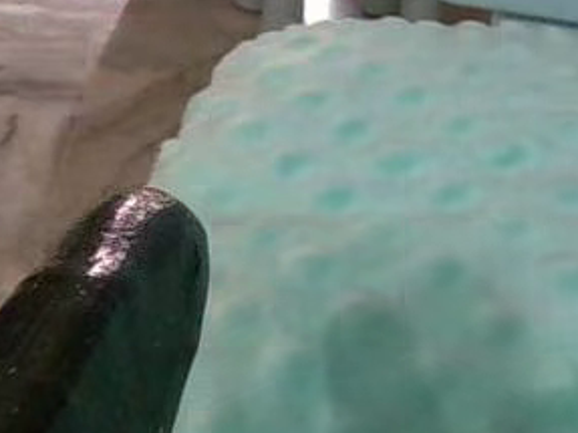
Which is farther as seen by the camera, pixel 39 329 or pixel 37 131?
pixel 37 131

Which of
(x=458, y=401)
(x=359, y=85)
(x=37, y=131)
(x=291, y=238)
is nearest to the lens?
(x=458, y=401)

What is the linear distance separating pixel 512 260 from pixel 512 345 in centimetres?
2.0

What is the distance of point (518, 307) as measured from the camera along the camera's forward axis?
0.16 m

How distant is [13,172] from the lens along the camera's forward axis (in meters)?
1.12

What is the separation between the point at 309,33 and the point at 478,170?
0.11 metres

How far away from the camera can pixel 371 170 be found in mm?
203

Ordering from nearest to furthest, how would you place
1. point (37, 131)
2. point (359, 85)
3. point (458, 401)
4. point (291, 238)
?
point (458, 401), point (291, 238), point (359, 85), point (37, 131)

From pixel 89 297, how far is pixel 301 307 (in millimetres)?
94

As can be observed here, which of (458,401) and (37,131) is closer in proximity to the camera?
(458,401)

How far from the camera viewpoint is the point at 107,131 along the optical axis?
1229mm

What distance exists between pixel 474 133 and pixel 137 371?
150mm

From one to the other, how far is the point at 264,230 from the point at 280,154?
32 millimetres

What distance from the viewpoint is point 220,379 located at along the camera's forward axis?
164mm

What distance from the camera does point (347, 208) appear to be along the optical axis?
191 millimetres

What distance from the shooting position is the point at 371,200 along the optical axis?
0.19 m

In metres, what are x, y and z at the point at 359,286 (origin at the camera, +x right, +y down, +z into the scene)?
(0.015, 0.014, 0.170)

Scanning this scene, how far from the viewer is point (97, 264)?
84 millimetres

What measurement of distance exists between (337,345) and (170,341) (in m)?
0.07

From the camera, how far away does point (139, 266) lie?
8.5 cm

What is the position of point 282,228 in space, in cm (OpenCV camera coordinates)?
(-0.1, 0.3, 19.0)

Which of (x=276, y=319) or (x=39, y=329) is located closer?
(x=39, y=329)

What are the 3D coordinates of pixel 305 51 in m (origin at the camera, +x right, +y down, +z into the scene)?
(0.006, -0.054, 0.270)
